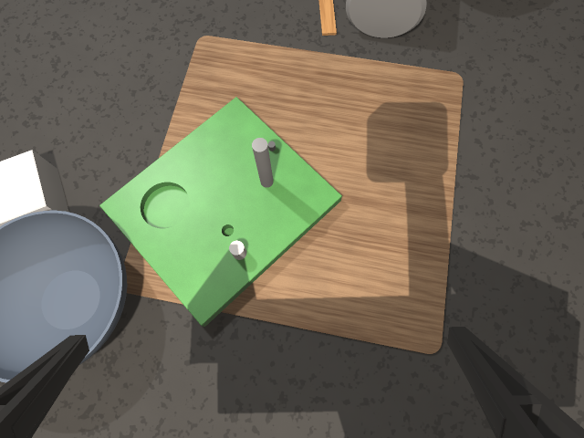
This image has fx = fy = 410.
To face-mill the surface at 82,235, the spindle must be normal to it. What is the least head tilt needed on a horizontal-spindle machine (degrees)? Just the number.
39
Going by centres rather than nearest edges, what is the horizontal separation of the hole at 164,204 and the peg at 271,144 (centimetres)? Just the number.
10.5
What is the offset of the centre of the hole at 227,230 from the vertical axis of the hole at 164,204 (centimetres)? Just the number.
5.9
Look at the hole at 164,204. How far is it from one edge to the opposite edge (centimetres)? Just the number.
4.2
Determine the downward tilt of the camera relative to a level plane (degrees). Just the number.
72
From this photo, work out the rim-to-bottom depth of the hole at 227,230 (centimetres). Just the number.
1.0
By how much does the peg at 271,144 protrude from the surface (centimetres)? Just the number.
0.7
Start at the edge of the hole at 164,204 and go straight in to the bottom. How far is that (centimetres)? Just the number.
0.9
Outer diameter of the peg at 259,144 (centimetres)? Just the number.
1.1
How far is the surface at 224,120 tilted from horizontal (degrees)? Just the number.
0
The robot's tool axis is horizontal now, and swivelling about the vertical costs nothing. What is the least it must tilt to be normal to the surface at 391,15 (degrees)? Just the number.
0
